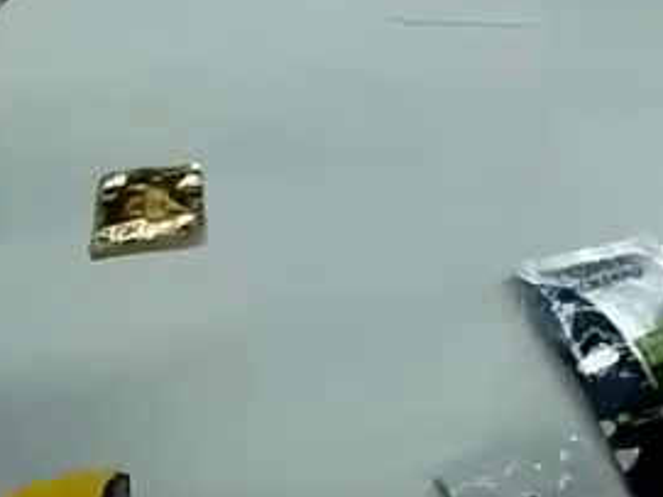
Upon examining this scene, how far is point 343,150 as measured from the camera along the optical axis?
0.32m

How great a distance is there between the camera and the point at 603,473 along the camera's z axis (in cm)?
18.1

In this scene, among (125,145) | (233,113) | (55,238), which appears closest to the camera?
(55,238)

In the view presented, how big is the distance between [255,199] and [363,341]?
0.346ft

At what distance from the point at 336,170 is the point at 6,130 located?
0.25 meters

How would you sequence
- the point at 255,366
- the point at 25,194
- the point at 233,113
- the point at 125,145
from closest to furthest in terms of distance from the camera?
the point at 255,366 → the point at 25,194 → the point at 125,145 → the point at 233,113

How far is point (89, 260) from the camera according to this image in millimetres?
247

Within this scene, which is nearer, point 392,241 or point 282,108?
point 392,241

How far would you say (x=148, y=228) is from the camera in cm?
26.3

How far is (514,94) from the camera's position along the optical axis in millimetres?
391

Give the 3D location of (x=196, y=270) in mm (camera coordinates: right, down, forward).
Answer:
(-66, 11, 247)

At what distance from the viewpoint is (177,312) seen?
230 millimetres

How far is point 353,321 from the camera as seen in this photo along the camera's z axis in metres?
0.23

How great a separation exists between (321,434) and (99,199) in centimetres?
18.3

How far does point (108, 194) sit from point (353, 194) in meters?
0.14

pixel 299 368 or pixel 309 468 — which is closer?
pixel 309 468

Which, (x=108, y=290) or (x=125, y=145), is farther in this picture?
(x=125, y=145)

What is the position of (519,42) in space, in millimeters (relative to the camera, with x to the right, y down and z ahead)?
(186, -211, 473)

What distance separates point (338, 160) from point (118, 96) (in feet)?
0.59

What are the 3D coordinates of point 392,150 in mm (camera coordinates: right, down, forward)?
(38, -62, 321)

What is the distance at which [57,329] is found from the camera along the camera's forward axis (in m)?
0.22

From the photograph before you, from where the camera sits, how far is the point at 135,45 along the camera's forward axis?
0.41 metres
